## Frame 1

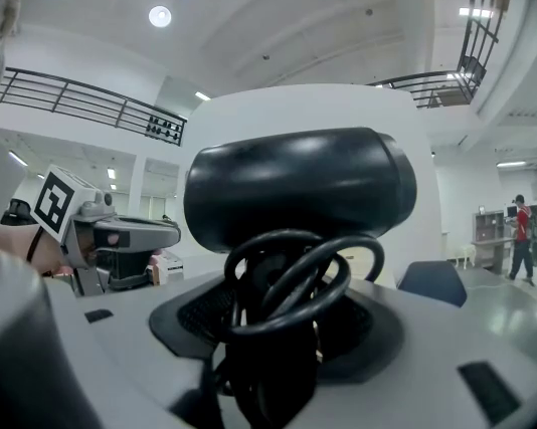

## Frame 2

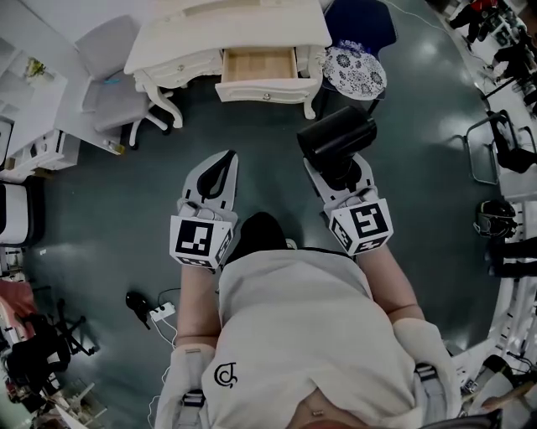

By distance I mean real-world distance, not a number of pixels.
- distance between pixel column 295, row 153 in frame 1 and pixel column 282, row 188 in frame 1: 2.4 cm.
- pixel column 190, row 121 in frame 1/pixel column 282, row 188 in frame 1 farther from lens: Pixel column 190, row 121 in frame 1.
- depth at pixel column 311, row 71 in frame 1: 310.2 cm.
